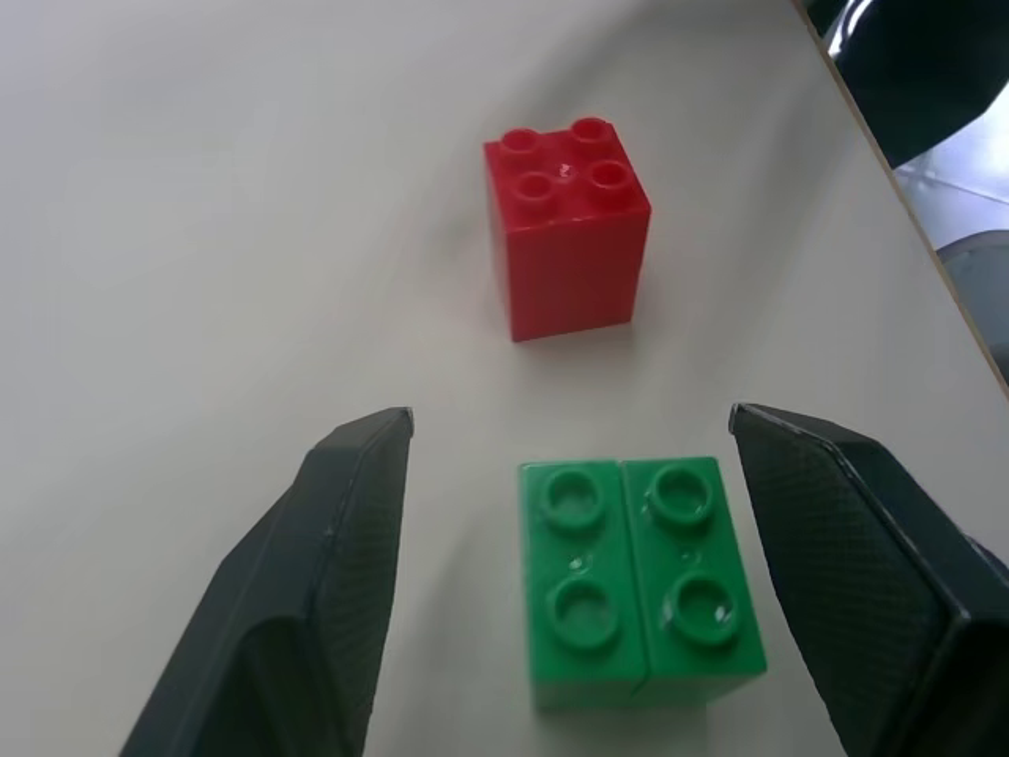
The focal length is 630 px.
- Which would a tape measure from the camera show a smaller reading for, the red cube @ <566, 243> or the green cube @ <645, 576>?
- the green cube
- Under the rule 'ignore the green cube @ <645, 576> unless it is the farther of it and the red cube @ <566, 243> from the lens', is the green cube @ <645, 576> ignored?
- yes
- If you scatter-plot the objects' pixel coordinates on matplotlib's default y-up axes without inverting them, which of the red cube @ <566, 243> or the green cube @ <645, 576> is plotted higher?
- the green cube
